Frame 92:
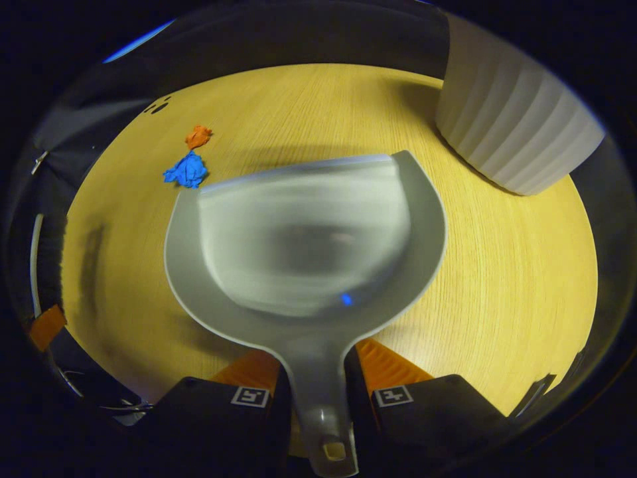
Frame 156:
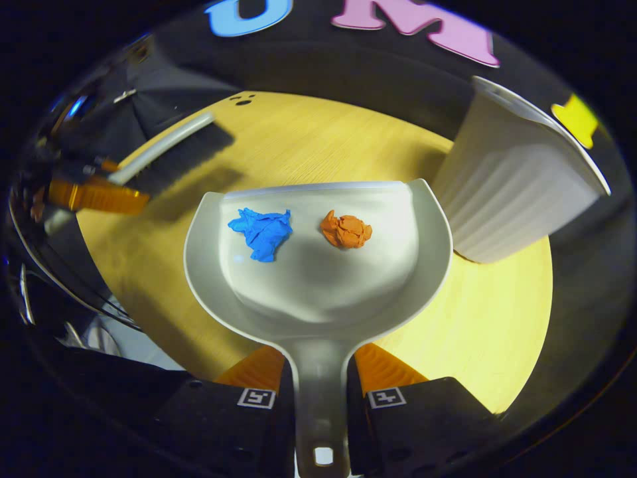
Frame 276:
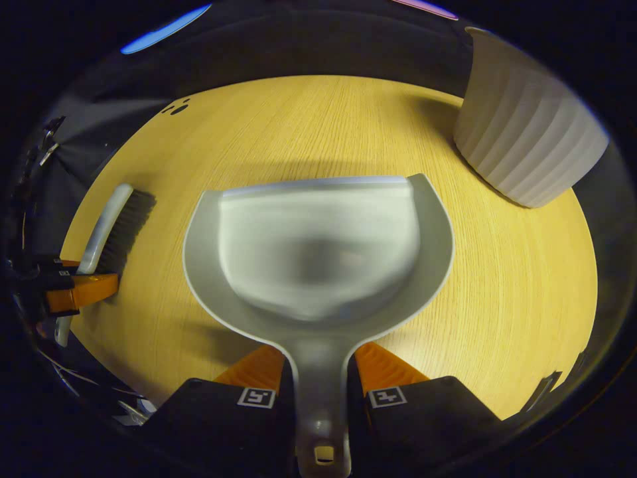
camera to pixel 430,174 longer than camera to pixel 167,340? yep
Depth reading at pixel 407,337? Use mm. 150 mm
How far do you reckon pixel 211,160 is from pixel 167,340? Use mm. 261 mm
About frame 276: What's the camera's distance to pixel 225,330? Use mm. 160 mm
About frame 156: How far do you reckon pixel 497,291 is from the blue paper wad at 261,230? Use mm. 344 mm
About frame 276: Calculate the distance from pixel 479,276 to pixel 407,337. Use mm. 102 mm
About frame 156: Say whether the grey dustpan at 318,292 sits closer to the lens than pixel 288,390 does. nope
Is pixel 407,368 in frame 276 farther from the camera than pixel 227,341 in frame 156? nope
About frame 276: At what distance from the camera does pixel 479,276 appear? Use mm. 165 mm
